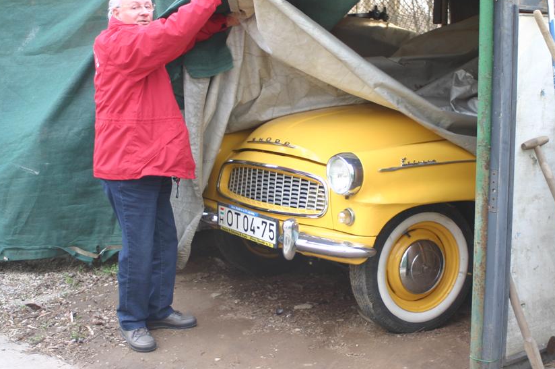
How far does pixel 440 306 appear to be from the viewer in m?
4.14

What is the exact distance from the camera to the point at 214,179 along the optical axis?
14.9ft

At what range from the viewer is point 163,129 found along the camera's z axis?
3.83 metres

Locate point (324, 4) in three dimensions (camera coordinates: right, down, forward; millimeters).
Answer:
(264, -1000, 3818)

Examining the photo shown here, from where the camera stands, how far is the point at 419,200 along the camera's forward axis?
383cm

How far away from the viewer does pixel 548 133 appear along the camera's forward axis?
336cm

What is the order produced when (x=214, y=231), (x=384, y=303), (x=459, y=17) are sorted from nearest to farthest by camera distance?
(x=384, y=303) < (x=214, y=231) < (x=459, y=17)

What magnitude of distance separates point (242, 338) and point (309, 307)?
0.64 meters

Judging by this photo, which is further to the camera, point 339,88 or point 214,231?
point 214,231

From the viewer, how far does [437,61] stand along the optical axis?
16.8ft

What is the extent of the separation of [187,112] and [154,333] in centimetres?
136

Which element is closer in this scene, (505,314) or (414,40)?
(505,314)

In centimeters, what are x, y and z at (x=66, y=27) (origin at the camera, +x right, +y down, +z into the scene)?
(-150, -111, 489)

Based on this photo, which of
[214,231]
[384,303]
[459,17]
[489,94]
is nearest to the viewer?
[489,94]

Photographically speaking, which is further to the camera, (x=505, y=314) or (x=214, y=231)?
(x=214, y=231)

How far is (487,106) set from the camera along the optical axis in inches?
125

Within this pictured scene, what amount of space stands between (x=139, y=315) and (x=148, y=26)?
1.64m

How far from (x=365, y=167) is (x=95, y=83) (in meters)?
1.59

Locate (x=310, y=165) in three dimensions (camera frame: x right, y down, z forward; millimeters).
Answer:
(186, -107, 3931)

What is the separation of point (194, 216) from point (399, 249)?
133cm

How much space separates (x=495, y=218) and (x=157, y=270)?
199 cm

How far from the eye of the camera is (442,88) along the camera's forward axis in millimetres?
4546

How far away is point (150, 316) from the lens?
4.20 meters
